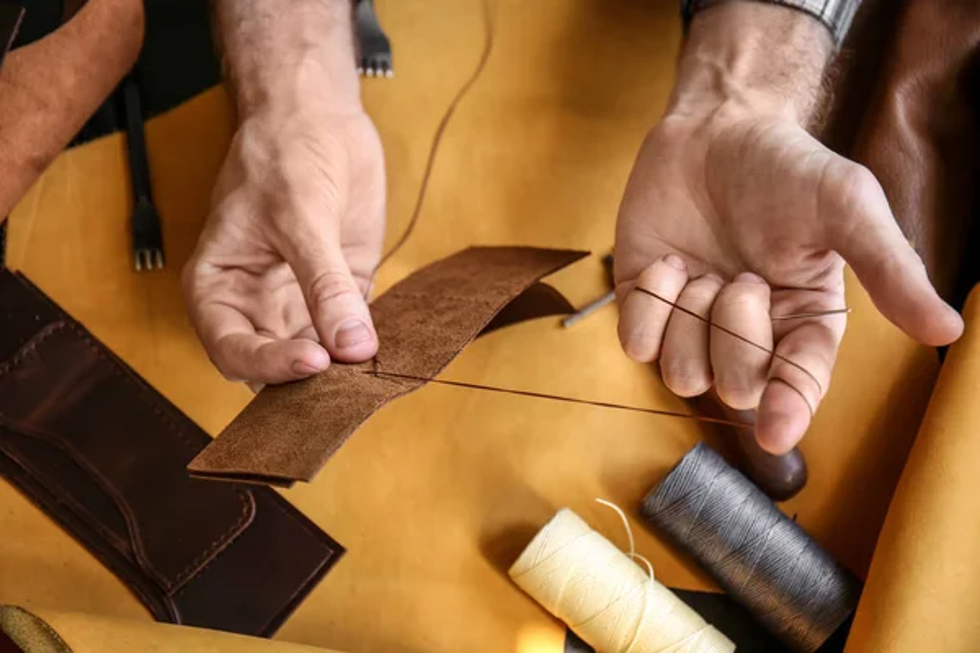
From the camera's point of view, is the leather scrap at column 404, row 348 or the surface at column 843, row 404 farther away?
surface at column 843, row 404

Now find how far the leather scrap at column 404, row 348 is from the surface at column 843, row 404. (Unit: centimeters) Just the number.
27.6

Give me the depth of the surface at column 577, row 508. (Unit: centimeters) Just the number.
66.2

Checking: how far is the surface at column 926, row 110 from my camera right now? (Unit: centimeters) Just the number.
68.1

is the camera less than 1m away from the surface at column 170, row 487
Yes

